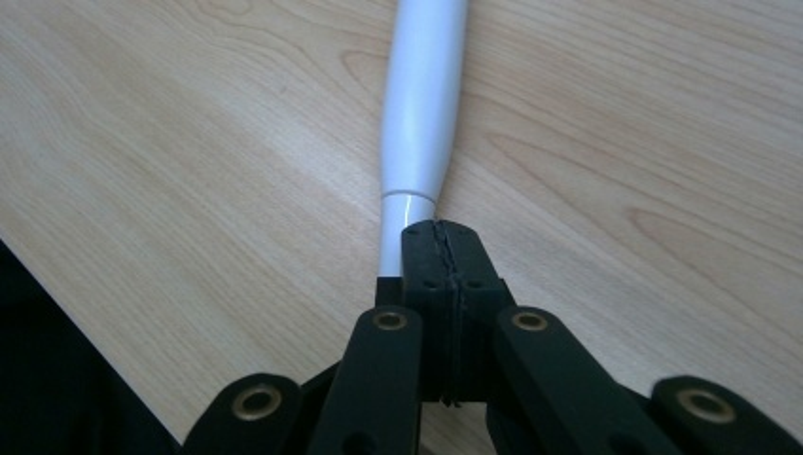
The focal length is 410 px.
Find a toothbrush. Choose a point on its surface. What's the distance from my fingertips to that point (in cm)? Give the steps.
Where the fingertips would meet: at (433, 251), depth ≈ 11.2 cm
Toothbrush: at (423, 90), depth ≈ 13.2 cm
Forward = object depth − fingertip depth = 13.2 − 11.2 = 2.0 cm
Right of the fingertips ≈ -0.2 cm
Down from the fingertips ≈ -5.0 cm
Straight-line distance = √(forward² + right² + down²) = √(2.0² + (-0.2)² + (-5.0)²) = 5.4 cm
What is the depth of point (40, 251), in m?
0.150
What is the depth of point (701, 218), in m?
0.120
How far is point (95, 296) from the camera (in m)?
0.140
